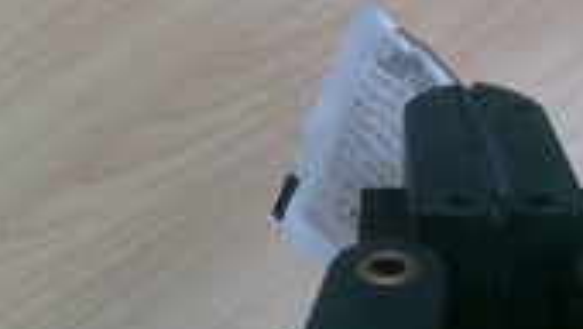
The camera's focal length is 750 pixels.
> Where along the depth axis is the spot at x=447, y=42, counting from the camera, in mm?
That's 225mm.
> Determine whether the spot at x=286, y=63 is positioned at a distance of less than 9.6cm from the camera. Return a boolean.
False
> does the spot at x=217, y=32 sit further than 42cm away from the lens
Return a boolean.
False
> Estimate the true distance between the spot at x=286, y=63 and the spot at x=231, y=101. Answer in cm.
Best guess: 2.1cm.
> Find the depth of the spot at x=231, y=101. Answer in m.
The depth is 0.228m.
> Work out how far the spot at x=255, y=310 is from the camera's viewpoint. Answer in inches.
The spot at x=255, y=310 sits about 7.8in away.
